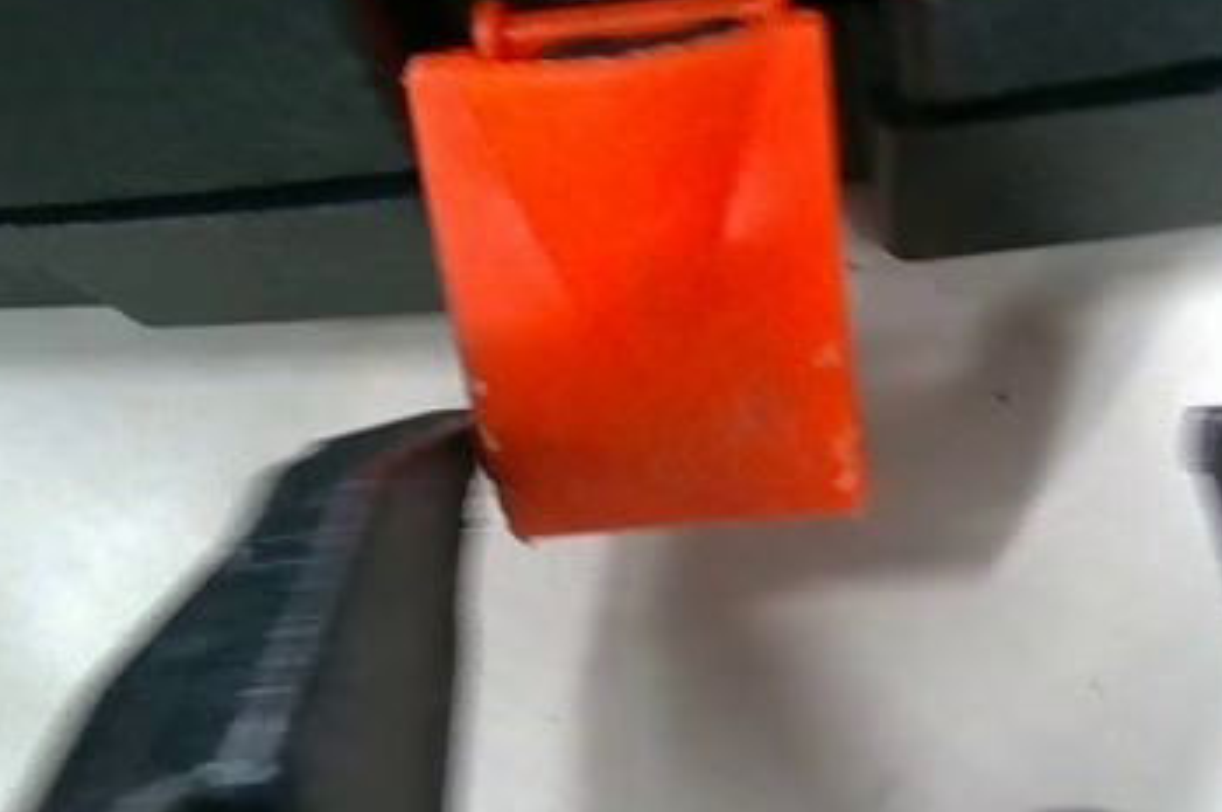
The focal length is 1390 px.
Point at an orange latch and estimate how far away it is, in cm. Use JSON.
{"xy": [632, 159], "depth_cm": 8.8}
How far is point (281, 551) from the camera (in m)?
0.076
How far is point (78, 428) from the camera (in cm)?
13.2
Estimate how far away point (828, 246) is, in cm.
8.9
